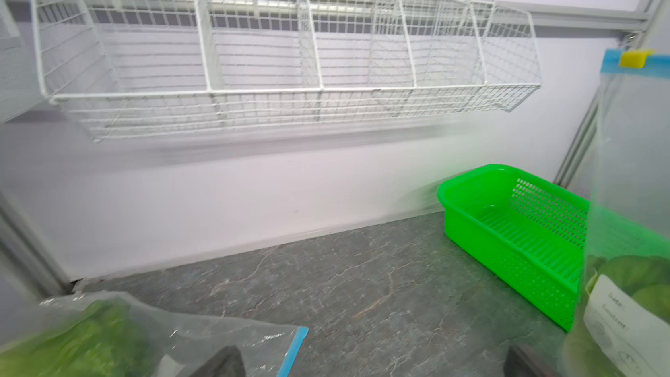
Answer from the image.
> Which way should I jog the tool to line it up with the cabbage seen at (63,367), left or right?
The cabbage seen at (63,367) lies to the gripper's left.
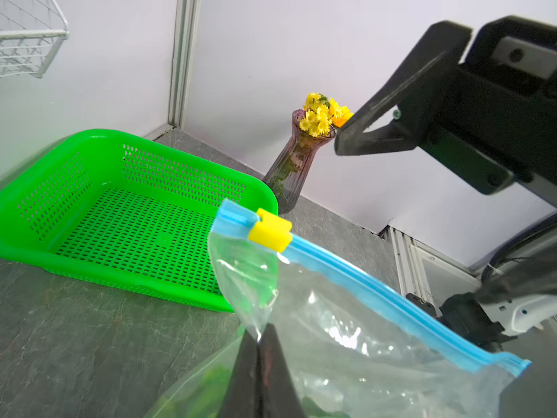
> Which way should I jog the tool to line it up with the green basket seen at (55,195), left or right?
The green basket seen at (55,195) lies to the gripper's left.
